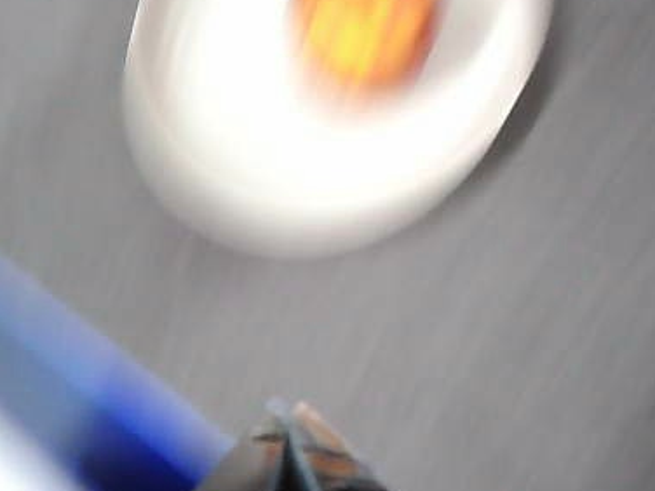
Q1. How far does pixel (321, 84) sit from pixel (286, 263) (cm)?
A1. From pixel (286, 263) to pixel (321, 84) it is 8.6 centimetres.

Q2. How far off is pixel (13, 87) from whoever took this picture (cm)?
A2. The range from the camera to pixel (13, 87) is 43.8 centimetres.

Q3. Compute the depth of pixel (340, 437) in camera coordinates. Answer in cm.
A3. Measured from the camera, pixel (340, 437) is 34.3 centimetres away.

Q4. Could you check if pixel (286, 263) is closer to the camera than 20 centimetres? Return a boolean.
A4. false

Q5. I'd like the distance from the camera to pixel (269, 105). Answer in cm.
A5. The camera depth at pixel (269, 105) is 40.6 centimetres.

